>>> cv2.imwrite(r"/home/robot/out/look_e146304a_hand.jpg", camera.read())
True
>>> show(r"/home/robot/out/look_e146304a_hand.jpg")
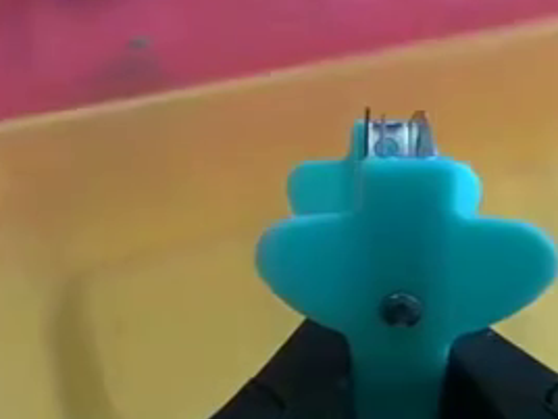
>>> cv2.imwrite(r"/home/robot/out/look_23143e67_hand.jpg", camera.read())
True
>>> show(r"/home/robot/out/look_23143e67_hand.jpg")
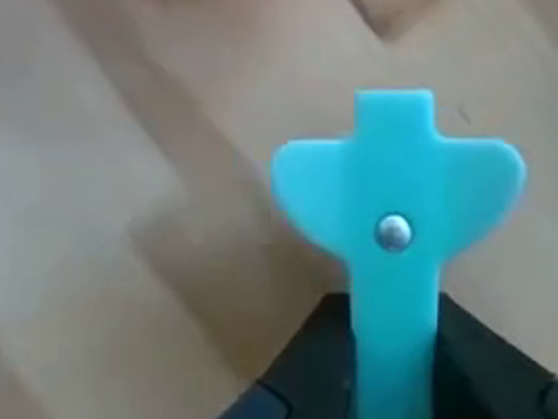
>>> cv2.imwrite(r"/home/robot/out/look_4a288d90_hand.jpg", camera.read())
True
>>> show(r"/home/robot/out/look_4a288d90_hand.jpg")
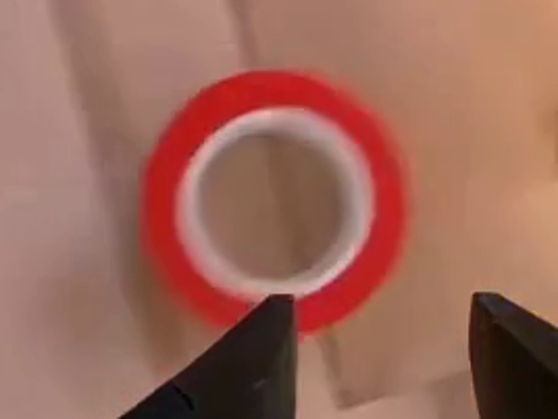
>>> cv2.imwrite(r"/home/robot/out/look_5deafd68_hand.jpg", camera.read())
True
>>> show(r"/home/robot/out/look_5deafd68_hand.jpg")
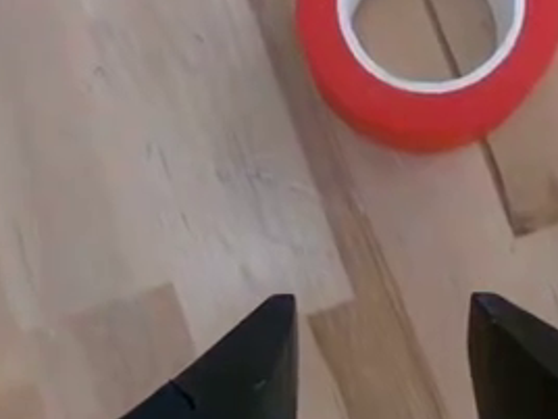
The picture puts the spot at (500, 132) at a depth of 17.2 cm.
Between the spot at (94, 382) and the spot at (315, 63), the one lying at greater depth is the spot at (94, 382).
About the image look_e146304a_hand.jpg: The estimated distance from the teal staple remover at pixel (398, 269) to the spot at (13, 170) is 8.7 cm.
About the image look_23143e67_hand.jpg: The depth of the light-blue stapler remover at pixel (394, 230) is 8.5 cm.
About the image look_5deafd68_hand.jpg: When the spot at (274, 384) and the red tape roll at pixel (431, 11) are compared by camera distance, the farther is the red tape roll at pixel (431, 11).
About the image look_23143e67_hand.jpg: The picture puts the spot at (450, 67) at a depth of 12.0 cm.
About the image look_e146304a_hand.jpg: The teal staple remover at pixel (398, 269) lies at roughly 7.8 cm from the camera.
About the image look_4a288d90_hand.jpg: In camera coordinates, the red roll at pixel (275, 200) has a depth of 18.0 cm.
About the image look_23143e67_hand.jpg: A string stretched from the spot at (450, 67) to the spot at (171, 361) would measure 7.3 cm.
